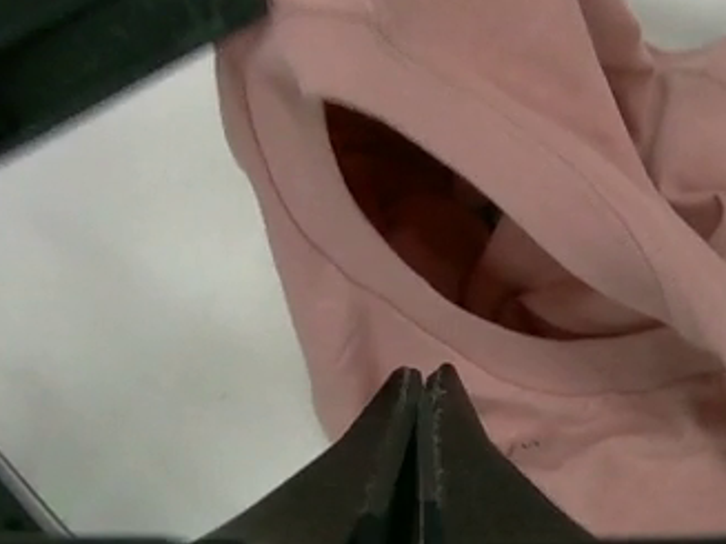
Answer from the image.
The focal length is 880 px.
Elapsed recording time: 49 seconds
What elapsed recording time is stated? 49 seconds
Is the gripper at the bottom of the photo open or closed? The gripper appears to be closed or very nearly closed.
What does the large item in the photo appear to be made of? It appears to be made of soft fabric.
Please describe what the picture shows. The picture shows a pink garment with an open, banded neckline lying on a pale surface, with dark gripper tips at the bottom edge and a blurry dark object at the upper left.
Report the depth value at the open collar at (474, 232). 38.8 centimeters
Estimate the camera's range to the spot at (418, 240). 38.6 centimeters
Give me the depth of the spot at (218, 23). 22.7 centimeters
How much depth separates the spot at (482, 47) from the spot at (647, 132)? 11.6 centimeters
